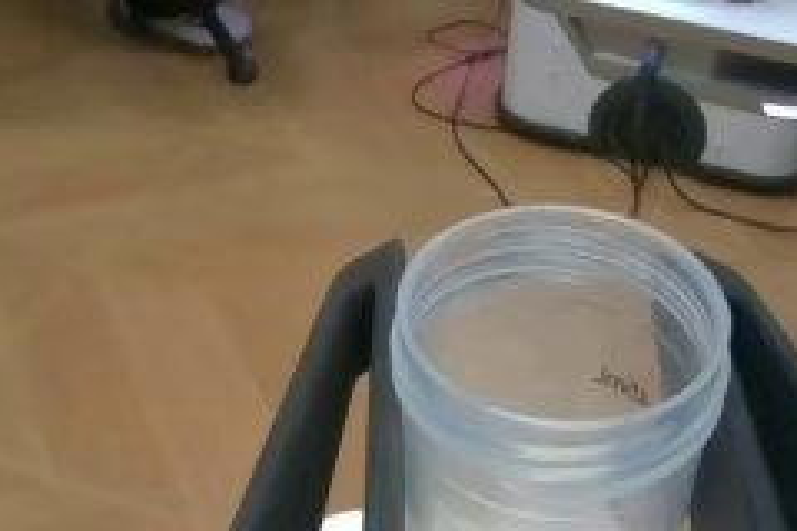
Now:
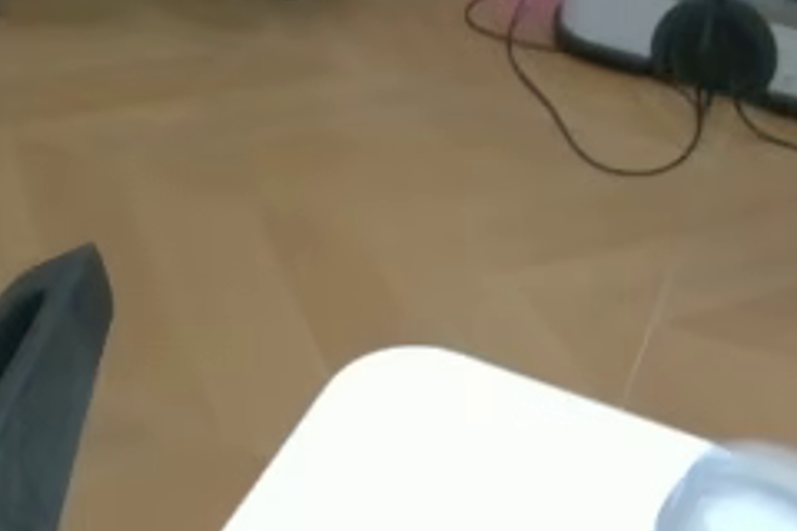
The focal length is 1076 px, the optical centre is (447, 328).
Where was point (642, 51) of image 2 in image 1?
[580, 129]
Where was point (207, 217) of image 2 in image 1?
[172, 307]
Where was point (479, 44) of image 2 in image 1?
[426, 126]
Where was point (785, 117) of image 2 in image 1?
[716, 187]
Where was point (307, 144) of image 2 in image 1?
[265, 231]
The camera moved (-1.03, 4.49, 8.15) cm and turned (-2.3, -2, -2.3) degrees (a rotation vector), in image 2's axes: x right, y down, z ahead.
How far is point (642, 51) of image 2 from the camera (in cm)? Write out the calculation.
Match in image 1: (580, 129)
Lens distortion: small
Without the rotation = (580, 129) rotated by (2.3, 2, 2.3) degrees = (628, 89)
Disparity in y = 89 - 51 = 38 px
Pixels from centre = 89 - 328 = -239 px
Depth = (focal length × move down - pixels from centre × move ahead) / disparity = (1076 × 4.49 - (-239) × 8.15) / 38 = (4831.24 - (-1947.85)) / 38 = 6779.09 / 38 = 178.4 cm
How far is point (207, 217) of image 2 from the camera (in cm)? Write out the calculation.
Match in image 1: (172, 307)
Lens distortion: small
Without the rotation = (172, 307) rotated by (2.3, 2, 2.3) degrees = (213, 254)
Disparity in y = 254 - 217 = 37 px
Pixels from centre = 254 - 328 = -74 px
Depth = (focal length × move down - pixels from centre × move ahead) / disparity = (1076 × 4.49 - (-74) × 8.15) / 37 = (4831.24 - (-603.1)) / 37 = 5434.34 / 37 = 146.9 cm
